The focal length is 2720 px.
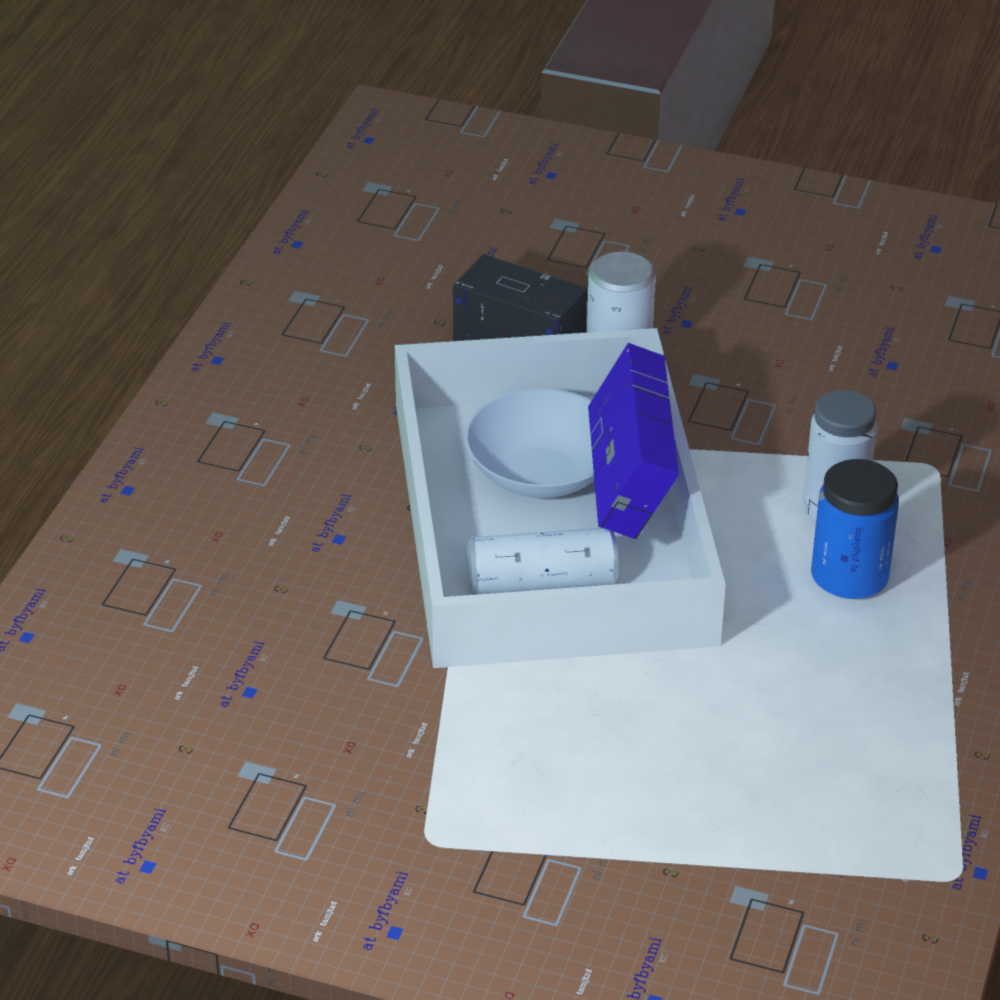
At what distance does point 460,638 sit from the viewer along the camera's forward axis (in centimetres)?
240.8

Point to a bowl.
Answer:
(533, 442)

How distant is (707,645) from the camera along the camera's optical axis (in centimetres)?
244.9

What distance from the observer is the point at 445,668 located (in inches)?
95.58

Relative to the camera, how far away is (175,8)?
4.578 metres

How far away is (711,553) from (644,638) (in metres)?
0.097

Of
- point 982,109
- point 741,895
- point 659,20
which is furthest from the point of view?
point 982,109

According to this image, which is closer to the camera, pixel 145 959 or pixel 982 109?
pixel 145 959

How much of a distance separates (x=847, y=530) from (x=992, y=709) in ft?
0.670

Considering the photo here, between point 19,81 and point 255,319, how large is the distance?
1.730m

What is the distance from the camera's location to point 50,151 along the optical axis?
13.917 feet

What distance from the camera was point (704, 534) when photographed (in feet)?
8.052

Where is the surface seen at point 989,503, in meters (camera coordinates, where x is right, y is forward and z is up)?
(0.469, 2.606, -0.003)

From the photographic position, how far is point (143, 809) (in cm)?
229.5

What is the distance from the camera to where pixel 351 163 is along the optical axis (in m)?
3.048

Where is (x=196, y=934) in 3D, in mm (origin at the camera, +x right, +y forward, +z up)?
(-244, 2191, -350)

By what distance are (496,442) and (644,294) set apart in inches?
8.22

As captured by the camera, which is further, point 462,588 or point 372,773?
point 462,588
